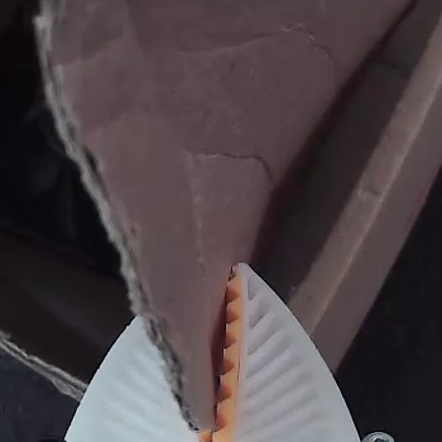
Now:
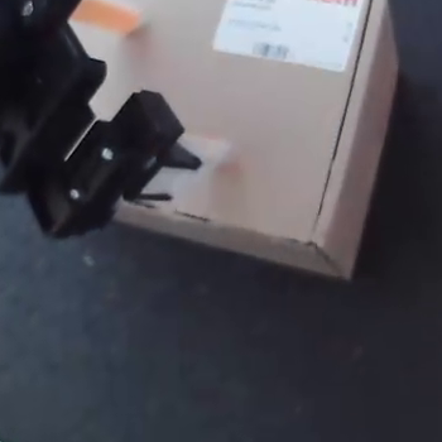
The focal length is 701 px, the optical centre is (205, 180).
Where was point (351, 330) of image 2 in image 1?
out of view
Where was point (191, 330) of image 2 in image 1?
out of view
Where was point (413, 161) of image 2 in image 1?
out of view
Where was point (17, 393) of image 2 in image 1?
out of view
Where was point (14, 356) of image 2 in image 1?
out of view
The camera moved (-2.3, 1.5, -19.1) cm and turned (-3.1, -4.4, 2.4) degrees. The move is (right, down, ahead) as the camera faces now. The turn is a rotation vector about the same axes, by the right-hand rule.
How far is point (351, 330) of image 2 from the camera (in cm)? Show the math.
In image 1: out of view, so can't triangulate
Depth by eye ≈ 35.8 cm
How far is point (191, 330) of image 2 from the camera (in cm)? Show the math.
In image 1: out of view, so can't triangulate
Depth by eye ≈ 38.7 cm
